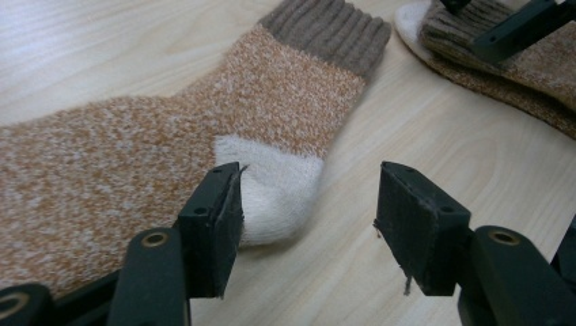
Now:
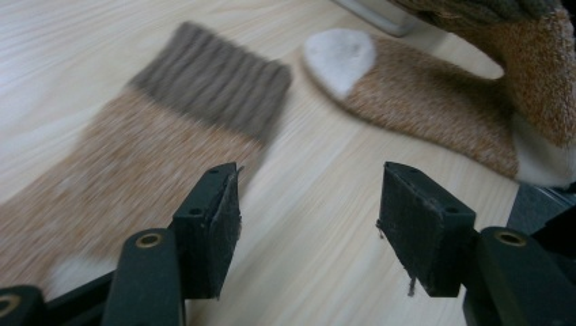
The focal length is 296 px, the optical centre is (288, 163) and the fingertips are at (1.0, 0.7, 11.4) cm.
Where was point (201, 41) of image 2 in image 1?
out of view
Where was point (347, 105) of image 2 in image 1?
[432, 64]
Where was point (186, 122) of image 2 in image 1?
[305, 56]
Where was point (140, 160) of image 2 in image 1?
[272, 77]
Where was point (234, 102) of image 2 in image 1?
[345, 45]
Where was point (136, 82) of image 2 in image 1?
[264, 22]
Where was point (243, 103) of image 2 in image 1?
[352, 47]
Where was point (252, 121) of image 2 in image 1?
[359, 62]
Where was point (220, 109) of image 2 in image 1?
[333, 49]
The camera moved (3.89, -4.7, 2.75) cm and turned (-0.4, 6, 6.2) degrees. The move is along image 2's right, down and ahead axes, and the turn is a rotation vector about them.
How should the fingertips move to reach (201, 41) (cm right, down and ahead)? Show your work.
In image 1: out of view, so can't triangulate
Estimated depth ≈ 18.3 cm
Right of the camera = (x − centre x) × depth / focal length = (201 − 288) × 18.3 / 296 = -5.4 cm
Down from the camera = (y − centre y) × depth / focal length = (41 − 163) × 18.3 / 296 = -7.5 cm
From the fingertips = (right, down, depth) − fingertips = (-5.4, -7.5, 18.3) − (1.0, 0.7, 11.4) = (-6.4, -8.2, 6.9) cm
Would the fingertips close on that exact spot? no
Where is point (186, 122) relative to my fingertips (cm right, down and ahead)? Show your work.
In image 1: (305, 56)
Lens distortion: small
With the camera's turn undone = (305, 56) rotated by (0.4, -6, -6.2) degrees = (262, 54)
Disparity in x = 262 − 186 = 76 px
Pixels from centre = 262 − 288 = -26 px
Depth = (focal length × move right − pixels from centre × move ahead) / disparity = (296 × 3.89 − (-26) × 2.75) / 76 = (1151.44 − (-71.5)) / 76 = 1222.94 / 76 = 16.1 cm
Right of the camera = (x − centre x) × depth / focal length = (186 − 288) × 16.1 / 296 = -5.5 cm
Down from the camera = (y − centre y) × depth / focal length = (122 − 163) × 16.1 / 296 = -2.2 cm
From the fingertips = (right, down, depth) − fingertips = (-5.5, -2.2, 16.1) − (1.0, 0.7, 11.4) = (-6.5, -2.9, 4.7) cm
Would the fingertips close on that exact spot? no
